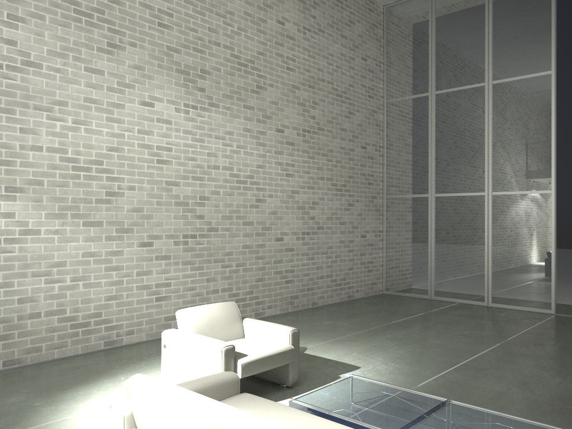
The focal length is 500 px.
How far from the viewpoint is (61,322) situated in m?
5.39

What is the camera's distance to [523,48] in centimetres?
848

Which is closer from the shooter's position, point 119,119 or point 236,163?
point 119,119

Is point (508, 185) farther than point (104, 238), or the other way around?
point (508, 185)

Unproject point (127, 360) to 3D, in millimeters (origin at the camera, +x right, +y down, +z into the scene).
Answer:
(-1708, 1570, 5325)

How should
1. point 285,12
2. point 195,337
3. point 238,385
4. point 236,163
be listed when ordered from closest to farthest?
point 238,385 → point 195,337 → point 236,163 → point 285,12

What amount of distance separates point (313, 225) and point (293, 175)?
3.26 feet

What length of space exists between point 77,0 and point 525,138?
7.12m

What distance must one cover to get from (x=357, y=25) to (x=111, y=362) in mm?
7564

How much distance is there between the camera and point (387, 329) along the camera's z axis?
6.90 meters

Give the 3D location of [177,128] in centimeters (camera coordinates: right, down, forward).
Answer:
(-143, -113, 651)

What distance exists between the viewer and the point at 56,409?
3959mm

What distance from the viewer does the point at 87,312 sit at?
18.4 feet

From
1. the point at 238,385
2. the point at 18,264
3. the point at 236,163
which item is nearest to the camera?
the point at 238,385

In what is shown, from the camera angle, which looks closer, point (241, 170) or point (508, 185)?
point (241, 170)

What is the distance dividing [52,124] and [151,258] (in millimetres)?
1940

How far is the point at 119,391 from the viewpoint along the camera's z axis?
4.37m

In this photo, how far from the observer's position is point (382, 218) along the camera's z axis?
33.7ft

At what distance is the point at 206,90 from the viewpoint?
6.88 metres

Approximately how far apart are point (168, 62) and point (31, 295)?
10.8 feet

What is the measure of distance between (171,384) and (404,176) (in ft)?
27.1

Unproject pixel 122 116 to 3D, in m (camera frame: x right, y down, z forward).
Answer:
(-1.96, -1.17, 5.92)

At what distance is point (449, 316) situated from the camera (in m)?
7.89
